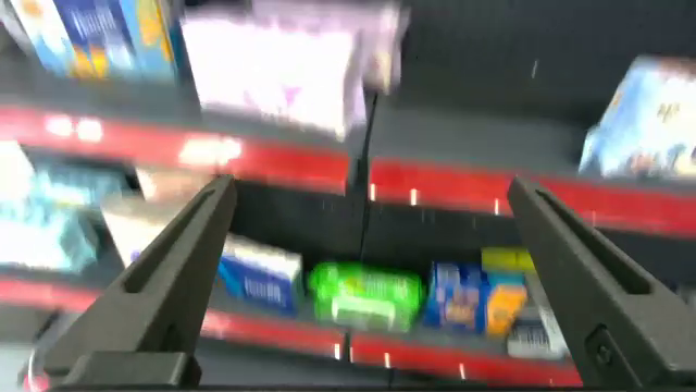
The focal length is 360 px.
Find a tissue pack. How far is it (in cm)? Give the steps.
Position in the image: (476, 298)
Opposite edges: (429, 291), (522, 306)
Size in the image = sqrt((522 - 429)^2 + (306 - 291)^2) = 94 px
True size ≈ 16.1 cm
Distance = focal length * true size / size in the image = 360 * 16.1 / 94 = 61.7 cm
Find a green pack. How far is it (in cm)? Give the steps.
Position in the image: (368, 298)
Opposite edges: (309, 287), (418, 306)
Size in the image = sqrt((418 - 309)^2 + (306 - 287)^2) = 111 px
True size ≈ 19.2 cm
Distance = focal length * true size / size in the image = 360 * 19.2 / 111 = 62.3 cm
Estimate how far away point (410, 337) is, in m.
0.66
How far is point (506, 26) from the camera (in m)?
0.55
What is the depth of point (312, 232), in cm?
82.5
